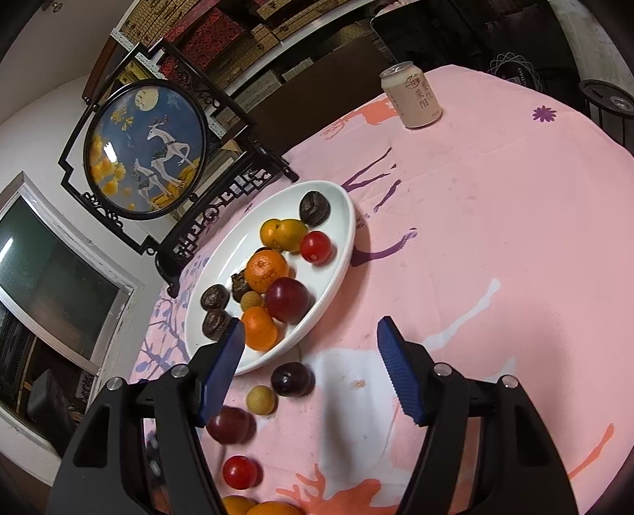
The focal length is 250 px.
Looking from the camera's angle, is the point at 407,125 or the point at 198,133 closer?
the point at 407,125

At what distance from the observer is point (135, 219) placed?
443 mm

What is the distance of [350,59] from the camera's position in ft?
2.563

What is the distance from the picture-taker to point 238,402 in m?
0.202

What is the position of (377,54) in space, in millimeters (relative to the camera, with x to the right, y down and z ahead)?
(253, -837, 749)

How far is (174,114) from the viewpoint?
1.224 ft

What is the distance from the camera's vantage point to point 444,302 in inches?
5.80

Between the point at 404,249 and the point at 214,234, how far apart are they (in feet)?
1.533

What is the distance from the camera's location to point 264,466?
0.142 m

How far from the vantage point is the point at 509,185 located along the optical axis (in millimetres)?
155

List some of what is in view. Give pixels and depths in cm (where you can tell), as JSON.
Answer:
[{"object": "tabletop", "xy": [496, 237], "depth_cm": 14.4}, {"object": "glossy dark plum", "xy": [292, 378], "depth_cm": 16.1}, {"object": "smooth red tomato", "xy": [240, 471]}, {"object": "matt yellow longan", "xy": [260, 400], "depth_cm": 16.9}]

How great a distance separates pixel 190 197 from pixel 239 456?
480 millimetres

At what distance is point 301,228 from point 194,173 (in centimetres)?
33.6

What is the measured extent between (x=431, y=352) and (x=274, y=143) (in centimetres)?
117.8

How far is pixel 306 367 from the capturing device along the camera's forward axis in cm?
18.6

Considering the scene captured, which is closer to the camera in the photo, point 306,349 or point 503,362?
point 503,362

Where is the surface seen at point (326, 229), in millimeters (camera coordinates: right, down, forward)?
(10, -30, 271)

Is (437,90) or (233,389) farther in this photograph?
(437,90)
